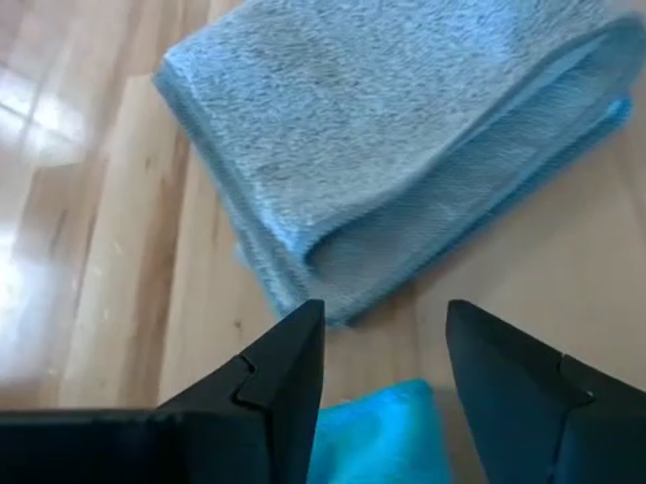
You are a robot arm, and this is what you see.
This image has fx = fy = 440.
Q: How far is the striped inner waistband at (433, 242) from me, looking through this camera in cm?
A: I don't see the striped inner waistband anywhere in the frame.
Q: Figure out whether the point at (485, 287) or the point at (477, 375) is nearer the camera.
A: The point at (477, 375) sits closer.
Q: what depth is the worktop at (42, 256) at
Give it in cm.
A: Its depth is about 20.6 centimetres.
